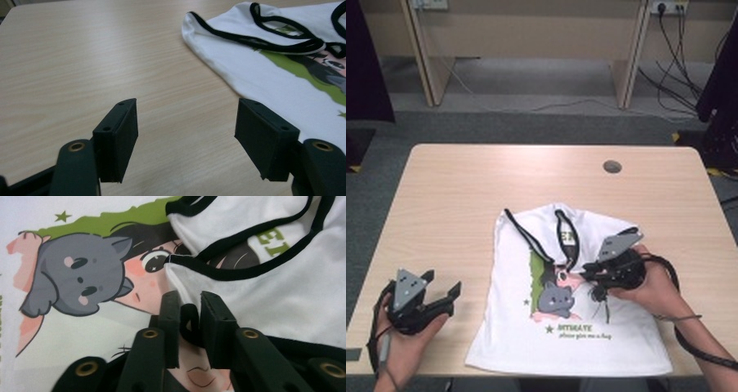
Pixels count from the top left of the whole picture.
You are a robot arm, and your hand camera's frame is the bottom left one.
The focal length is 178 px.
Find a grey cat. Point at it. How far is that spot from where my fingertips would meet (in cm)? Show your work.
Where the fingertips would meet: at (186, 304), depth ≈ 11.2 cm
Grey cat: at (73, 277), depth ≈ 12.3 cm
Ahead = object depth − fingertip depth = 12.3 − 11.2 = 1.1 cm
Right of the fingertips ≈ -7.8 cm
Down from the fingertips ≈ -1.8 cm
Total distance = √(ahead² + right² + down²) = √(1.1² + (-7.8)² + (-1.8)²) = 8.1 cm
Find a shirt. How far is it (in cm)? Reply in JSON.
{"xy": [187, 322], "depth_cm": 9.3}
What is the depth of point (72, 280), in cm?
12.2
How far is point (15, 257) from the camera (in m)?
0.129
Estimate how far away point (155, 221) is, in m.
0.151
